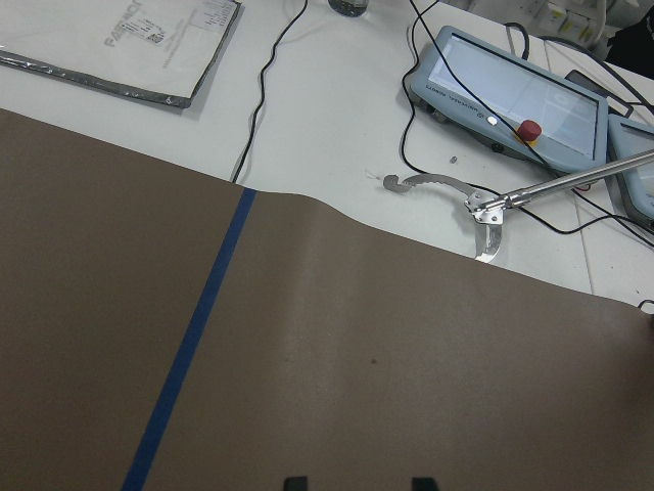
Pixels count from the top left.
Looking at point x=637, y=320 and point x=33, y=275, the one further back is point x=637, y=320.
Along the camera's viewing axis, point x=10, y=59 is 54 cm out.
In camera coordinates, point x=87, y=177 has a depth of 35 cm.
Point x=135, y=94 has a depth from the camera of 55 cm.
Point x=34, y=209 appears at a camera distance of 32 cm.
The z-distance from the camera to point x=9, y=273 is 29 cm.
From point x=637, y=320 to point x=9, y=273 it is 48 cm.
